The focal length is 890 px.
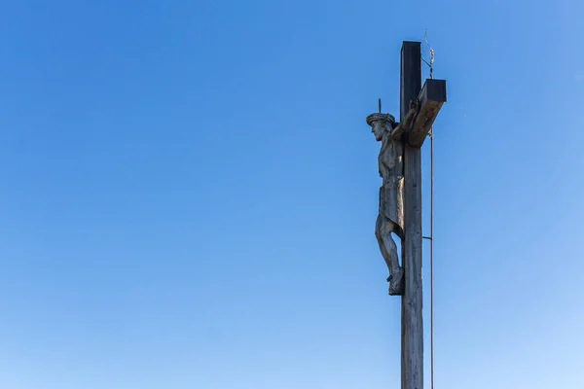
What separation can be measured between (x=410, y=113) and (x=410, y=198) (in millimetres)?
834

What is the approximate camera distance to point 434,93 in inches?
320

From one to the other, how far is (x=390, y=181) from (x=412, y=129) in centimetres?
54

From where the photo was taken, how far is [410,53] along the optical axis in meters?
9.00

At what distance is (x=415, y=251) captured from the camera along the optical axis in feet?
27.7

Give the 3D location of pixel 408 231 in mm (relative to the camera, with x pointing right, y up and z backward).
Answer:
(1109, -357, -8500)

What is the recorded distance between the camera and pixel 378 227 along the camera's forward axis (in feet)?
28.2

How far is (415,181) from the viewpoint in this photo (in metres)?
8.70

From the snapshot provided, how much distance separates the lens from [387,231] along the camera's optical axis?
28.0 ft

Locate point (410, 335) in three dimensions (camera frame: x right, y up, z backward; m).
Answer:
(1.08, -1.29, -8.15)

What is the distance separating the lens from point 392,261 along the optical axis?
8438 millimetres

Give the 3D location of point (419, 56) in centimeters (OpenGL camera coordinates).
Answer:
(129, 139, -902)

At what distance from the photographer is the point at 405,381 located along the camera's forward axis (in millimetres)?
8086

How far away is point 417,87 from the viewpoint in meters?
8.92

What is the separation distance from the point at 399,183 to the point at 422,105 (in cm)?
84

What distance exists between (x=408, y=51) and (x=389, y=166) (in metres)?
1.23

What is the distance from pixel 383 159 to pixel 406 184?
35 centimetres

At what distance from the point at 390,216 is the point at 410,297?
80 centimetres
